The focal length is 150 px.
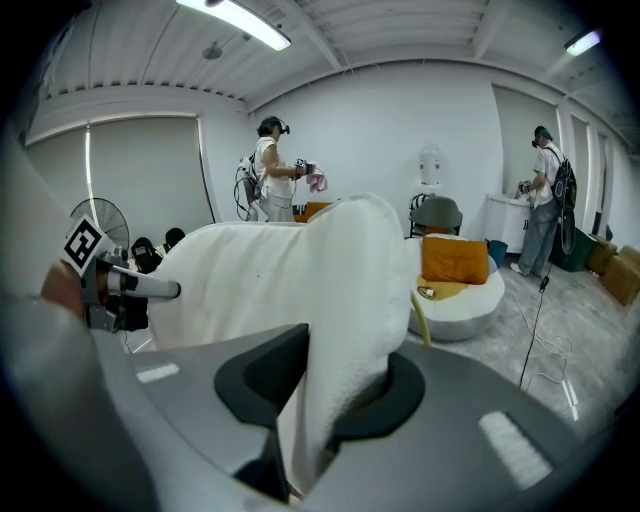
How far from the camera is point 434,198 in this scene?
101.6 cm

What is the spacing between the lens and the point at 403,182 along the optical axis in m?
1.822

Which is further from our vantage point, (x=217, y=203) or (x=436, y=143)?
(x=217, y=203)

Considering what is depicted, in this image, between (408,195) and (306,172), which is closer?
(306,172)

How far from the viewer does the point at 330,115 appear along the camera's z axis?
5.904 ft

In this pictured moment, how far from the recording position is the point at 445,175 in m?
1.529

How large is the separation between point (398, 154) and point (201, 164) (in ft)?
10.066

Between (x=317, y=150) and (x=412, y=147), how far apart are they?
55.16 inches

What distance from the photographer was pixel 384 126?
62.95 inches

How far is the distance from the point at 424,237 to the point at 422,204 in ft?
0.949

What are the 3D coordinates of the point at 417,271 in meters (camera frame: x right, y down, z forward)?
(0.747, 0.146, 1.082)

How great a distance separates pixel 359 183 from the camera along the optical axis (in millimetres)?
2091

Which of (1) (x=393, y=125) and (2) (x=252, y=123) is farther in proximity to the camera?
(2) (x=252, y=123)

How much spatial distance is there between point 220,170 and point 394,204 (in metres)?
2.807

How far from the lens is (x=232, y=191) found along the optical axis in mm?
2299

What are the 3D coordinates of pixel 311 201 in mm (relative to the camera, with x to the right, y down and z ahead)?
(-209, -901, 2546)

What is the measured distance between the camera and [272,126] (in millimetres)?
1095

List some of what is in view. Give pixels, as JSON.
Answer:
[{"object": "thick cushion", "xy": [281, 271]}]
